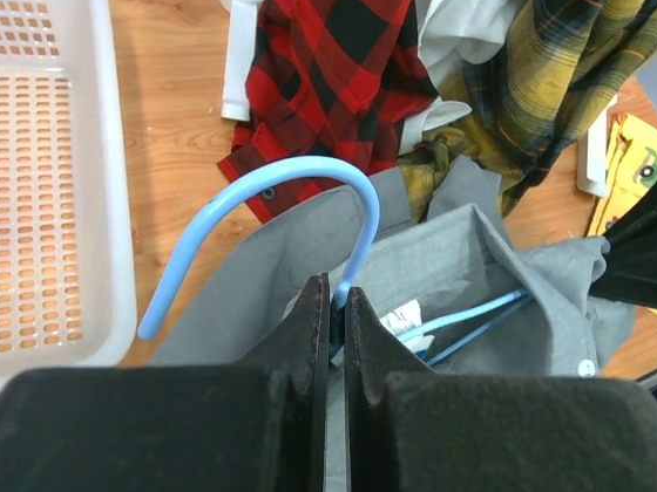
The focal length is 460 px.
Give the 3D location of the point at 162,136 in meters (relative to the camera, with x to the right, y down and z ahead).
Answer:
(-0.164, -0.108, 0.453)

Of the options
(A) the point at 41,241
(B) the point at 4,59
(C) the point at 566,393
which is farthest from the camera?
(B) the point at 4,59

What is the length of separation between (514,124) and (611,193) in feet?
0.91

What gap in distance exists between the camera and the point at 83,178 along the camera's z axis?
1.320ft

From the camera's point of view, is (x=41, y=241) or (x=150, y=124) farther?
(x=150, y=124)

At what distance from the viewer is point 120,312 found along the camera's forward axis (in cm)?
28.8

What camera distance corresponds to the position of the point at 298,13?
0.33 m

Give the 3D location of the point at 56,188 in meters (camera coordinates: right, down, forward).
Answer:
(-0.238, -0.051, 0.403)

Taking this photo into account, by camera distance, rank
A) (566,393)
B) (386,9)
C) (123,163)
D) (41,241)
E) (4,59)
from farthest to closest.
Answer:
1. (4,59)
2. (41,241)
3. (123,163)
4. (386,9)
5. (566,393)

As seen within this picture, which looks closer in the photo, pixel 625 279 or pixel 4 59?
pixel 625 279

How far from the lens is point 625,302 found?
12.00 inches

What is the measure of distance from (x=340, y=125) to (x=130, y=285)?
0.20 m

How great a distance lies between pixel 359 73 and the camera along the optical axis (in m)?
0.32

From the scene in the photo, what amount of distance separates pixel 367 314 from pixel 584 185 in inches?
22.42

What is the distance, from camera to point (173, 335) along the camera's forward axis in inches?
13.43

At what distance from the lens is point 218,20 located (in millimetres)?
523

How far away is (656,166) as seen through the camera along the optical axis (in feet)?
2.03

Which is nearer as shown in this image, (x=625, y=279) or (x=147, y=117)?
(x=625, y=279)

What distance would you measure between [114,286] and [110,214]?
5.0 cm

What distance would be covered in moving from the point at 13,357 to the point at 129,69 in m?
0.29

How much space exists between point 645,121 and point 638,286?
52.8 centimetres

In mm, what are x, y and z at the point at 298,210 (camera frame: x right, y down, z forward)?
(-27, -33, 425)

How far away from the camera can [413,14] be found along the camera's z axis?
36.0 centimetres
